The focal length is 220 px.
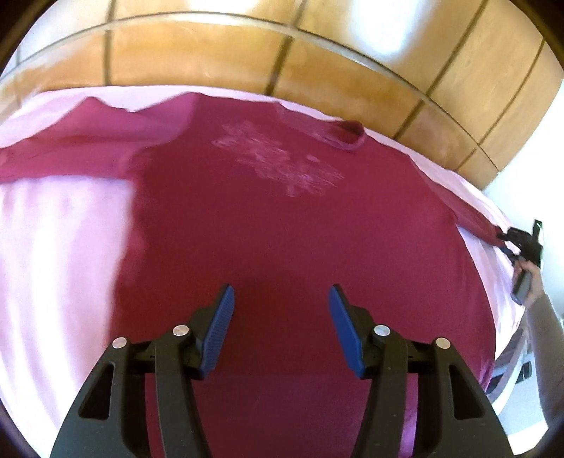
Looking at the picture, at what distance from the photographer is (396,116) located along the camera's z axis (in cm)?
45.4

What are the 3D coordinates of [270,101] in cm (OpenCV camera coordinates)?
(-1.7, -18.6, 26.7)

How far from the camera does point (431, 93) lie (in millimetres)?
378

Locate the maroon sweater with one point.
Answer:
(282, 226)

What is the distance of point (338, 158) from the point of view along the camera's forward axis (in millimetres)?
239

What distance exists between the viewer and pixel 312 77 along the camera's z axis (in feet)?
1.207

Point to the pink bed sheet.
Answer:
(53, 247)

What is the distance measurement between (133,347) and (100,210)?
0.415 ft

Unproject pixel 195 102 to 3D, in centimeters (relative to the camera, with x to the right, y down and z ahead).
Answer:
(-10.3, -15.5, 20.7)

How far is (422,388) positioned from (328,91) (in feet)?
1.680

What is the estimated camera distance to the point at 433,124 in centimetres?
46.6

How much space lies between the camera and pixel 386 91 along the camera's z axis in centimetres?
39.2

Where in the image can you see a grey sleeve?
[545, 338]

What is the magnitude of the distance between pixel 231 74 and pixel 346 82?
246 millimetres

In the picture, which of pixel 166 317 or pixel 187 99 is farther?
pixel 187 99

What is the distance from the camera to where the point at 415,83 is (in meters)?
0.361

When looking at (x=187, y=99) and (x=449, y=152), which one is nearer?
(x=187, y=99)

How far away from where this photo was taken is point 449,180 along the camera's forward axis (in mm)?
548

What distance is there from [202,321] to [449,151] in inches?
33.23

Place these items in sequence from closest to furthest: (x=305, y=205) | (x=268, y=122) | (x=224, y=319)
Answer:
(x=224, y=319), (x=305, y=205), (x=268, y=122)
